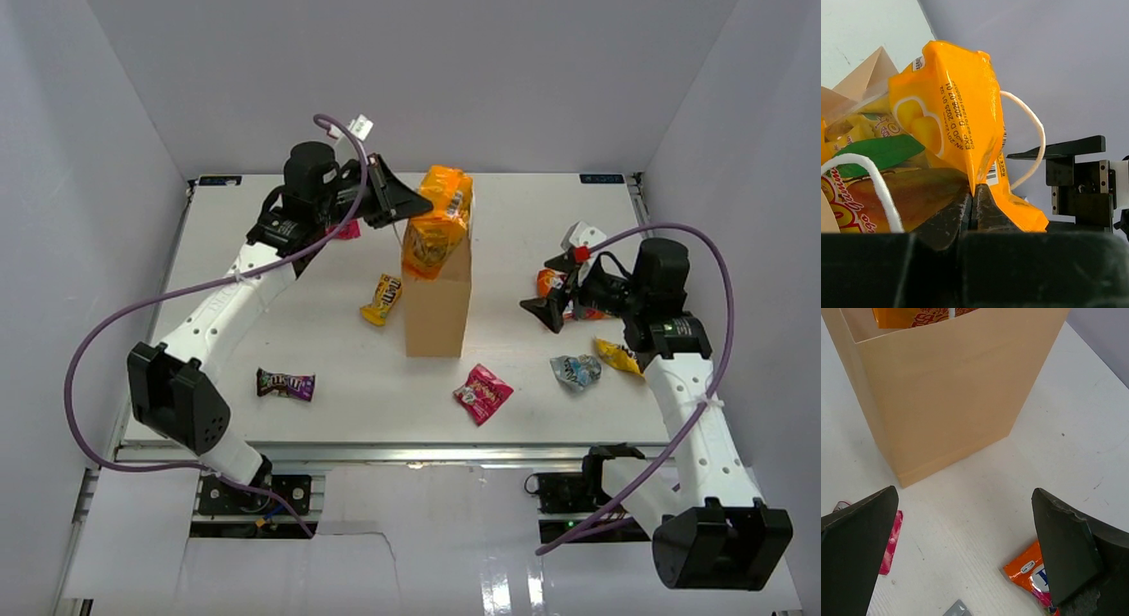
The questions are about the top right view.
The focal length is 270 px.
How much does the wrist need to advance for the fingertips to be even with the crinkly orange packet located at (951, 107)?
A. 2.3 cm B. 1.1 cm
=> A
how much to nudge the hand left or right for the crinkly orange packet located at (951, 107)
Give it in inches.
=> 0.5 in left
